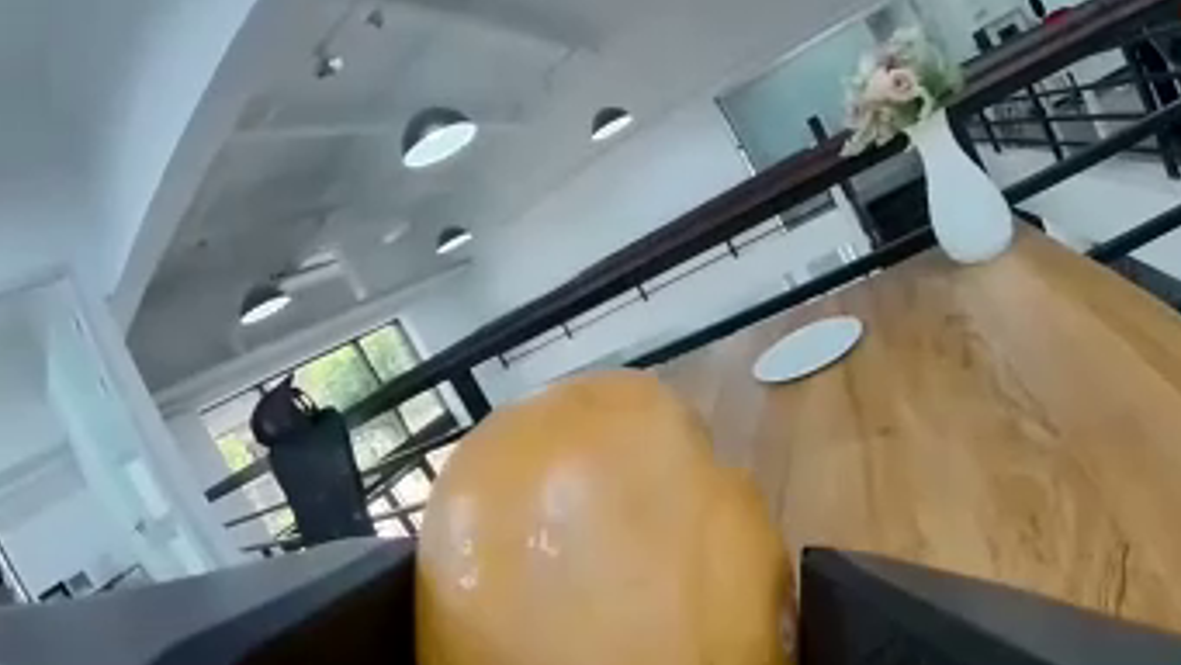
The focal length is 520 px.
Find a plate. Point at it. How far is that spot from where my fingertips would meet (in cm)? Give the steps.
Where the fingertips would meet: at (577, 545), depth ~ 10.7 cm
Plate: at (808, 348), depth ~ 67.8 cm
Ahead = object depth - fingertip depth = 67.8 - 10.7 = 57.1 cm
Right of the fingertips ~ 27.4 cm
Down from the fingertips ~ 1.4 cm
Straight-line distance = sqrt(ahead**2 + right**2 + down**2) = sqrt(57.1**2 + 27.4**2 + 1.4**2) = 63.3 cm
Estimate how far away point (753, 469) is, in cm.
49.4
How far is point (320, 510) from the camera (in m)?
1.479
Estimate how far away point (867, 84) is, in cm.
62.0
